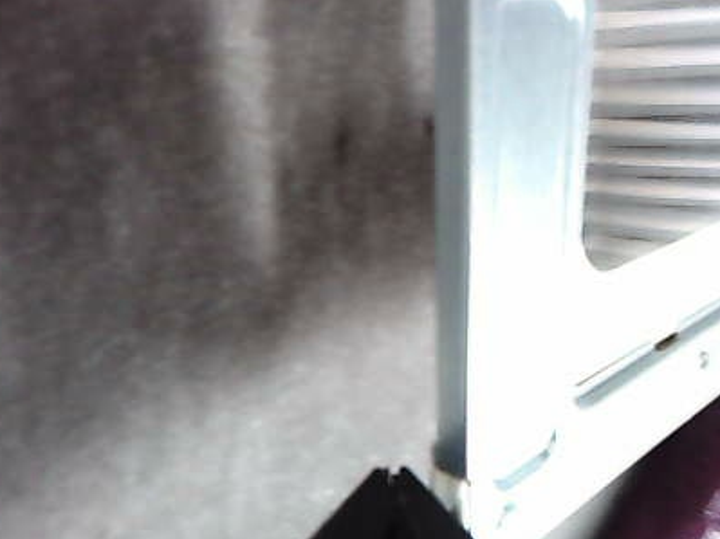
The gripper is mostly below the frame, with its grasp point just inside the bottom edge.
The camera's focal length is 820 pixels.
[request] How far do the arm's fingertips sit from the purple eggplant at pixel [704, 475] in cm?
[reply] 20 cm.
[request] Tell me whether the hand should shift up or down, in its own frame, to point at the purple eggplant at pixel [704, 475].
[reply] Down.
